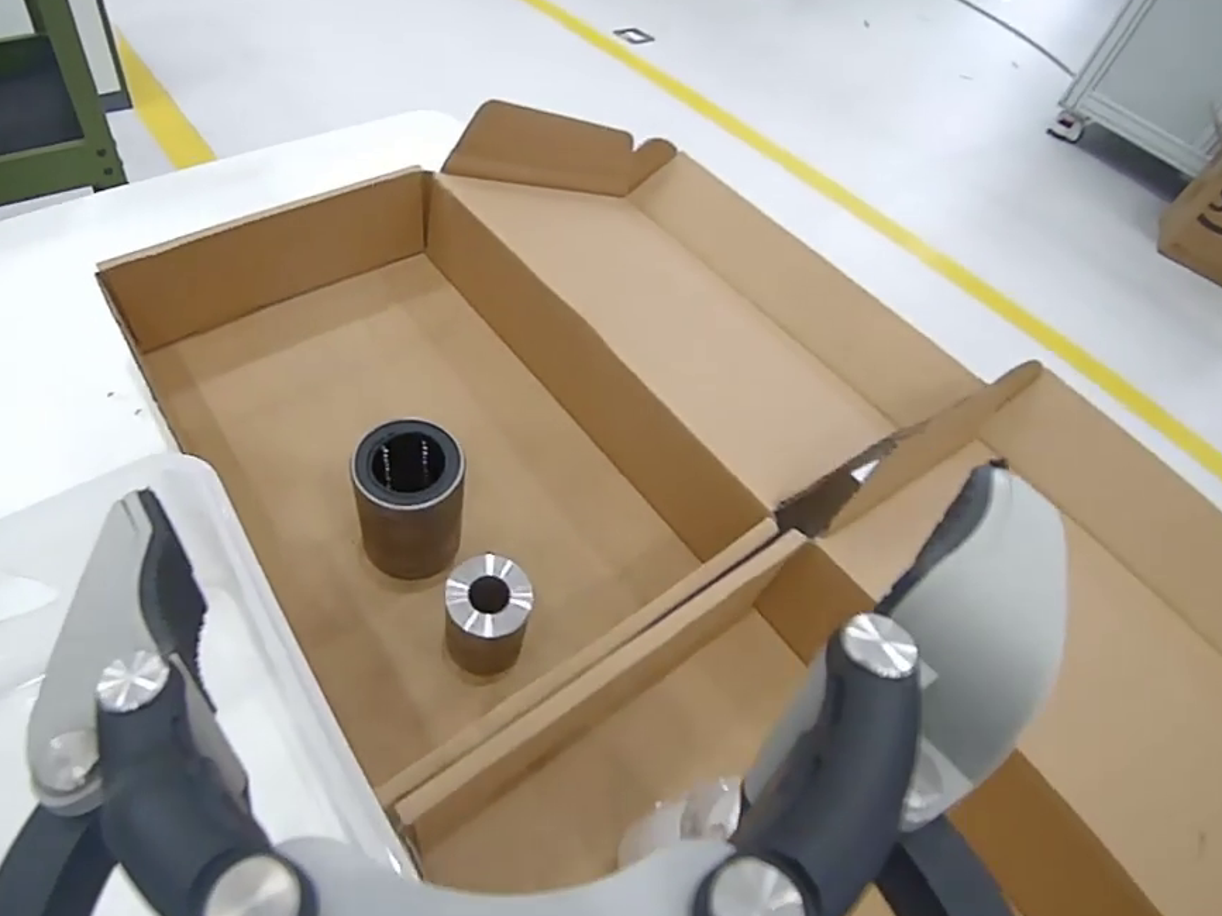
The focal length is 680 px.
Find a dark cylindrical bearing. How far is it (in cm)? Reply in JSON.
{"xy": [412, 500], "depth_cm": 28.8}
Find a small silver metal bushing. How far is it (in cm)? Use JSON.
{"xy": [486, 612], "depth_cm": 30.3}
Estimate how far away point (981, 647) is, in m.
0.082
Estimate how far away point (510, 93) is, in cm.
180.3
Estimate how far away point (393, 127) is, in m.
0.580
